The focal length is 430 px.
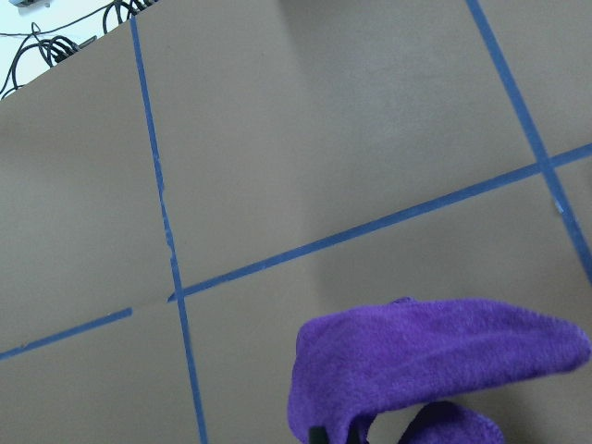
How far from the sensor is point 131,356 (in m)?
0.510

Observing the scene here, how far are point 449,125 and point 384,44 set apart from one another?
11.4 centimetres

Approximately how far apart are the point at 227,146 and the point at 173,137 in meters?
0.082

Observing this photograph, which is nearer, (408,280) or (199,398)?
(408,280)

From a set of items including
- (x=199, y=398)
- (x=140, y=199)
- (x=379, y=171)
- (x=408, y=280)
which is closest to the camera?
(x=408, y=280)

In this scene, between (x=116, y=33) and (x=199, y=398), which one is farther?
(x=116, y=33)

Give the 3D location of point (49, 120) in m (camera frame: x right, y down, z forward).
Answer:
(-0.365, -0.148, 0.630)

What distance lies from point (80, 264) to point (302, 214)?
0.318m

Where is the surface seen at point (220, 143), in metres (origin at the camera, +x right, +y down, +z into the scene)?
(-0.091, -0.091, 0.508)

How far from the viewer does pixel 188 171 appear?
520 mm

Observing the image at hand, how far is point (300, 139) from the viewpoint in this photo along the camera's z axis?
47.0cm

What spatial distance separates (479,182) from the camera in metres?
0.394

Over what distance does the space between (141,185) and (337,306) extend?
0.295 meters

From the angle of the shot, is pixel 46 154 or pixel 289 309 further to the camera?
pixel 46 154

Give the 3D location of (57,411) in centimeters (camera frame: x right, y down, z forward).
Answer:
(-30.3, 24.1, 53.9)

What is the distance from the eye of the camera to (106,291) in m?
0.540

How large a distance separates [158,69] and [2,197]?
1.053ft

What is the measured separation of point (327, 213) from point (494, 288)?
0.561 ft

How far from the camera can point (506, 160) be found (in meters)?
0.388

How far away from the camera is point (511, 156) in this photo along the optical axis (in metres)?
0.386

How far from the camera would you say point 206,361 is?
0.471 meters

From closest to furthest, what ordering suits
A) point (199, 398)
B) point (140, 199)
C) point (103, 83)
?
point (199, 398) < point (140, 199) < point (103, 83)

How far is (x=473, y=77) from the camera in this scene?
0.410m
